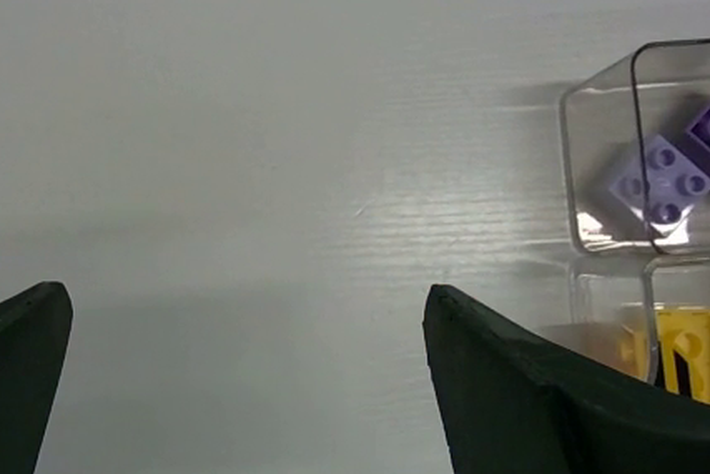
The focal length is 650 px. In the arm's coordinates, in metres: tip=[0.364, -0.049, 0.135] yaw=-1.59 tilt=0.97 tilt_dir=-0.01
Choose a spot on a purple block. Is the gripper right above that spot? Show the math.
Purple block: pixel (675, 182)
Spot straight below the gripper: (262, 290)
Offset right in the picture ~ 0.171 m
Offset up in the picture ~ 0.044 m
Picture right, in the arm's axes = (cos(yaw), sin(yaw)) = (cos(-1.59), sin(-1.59)) = (-0.019, -1.000)
Picture up, in the arm's axes = (-sin(yaw), cos(yaw)) = (1.000, -0.019)
Move = offset right * picture right + offset up * picture up = 0.171 * (-0.019, -1.000) + 0.044 * (1.000, -0.019) = (0.041, -0.172) m
Goal = tip + move = (0.364, -0.049) + (0.041, -0.172) = (0.405, -0.221) m
Length of the move = sqrt(0.041**2 + (-0.172)**2) = 0.177 m
Lined up (within 0.02 m)? 0.177 >= 0.02, so no
